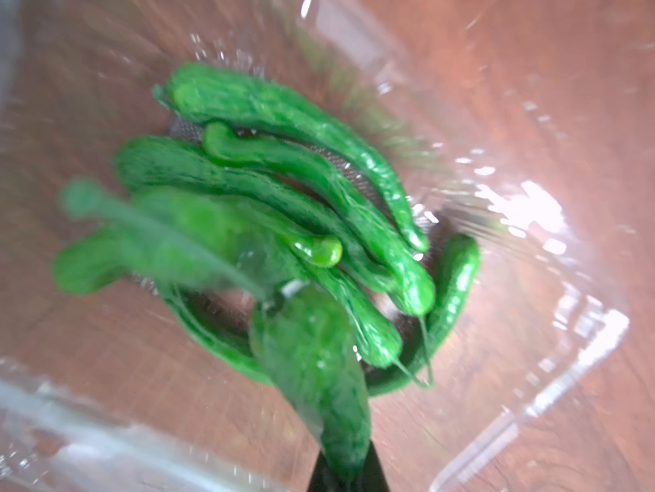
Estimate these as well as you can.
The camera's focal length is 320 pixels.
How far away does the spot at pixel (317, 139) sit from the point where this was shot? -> Approx. 4.5 inches.
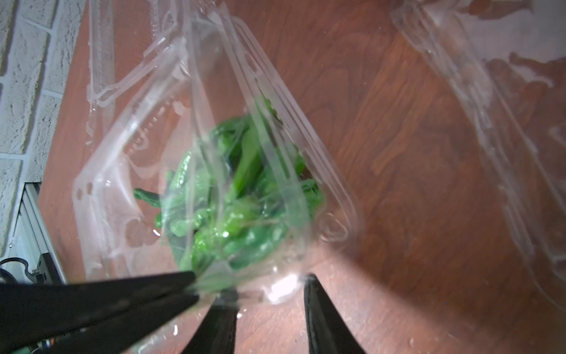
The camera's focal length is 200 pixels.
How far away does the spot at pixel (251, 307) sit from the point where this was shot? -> Approx. 5.9 inches.
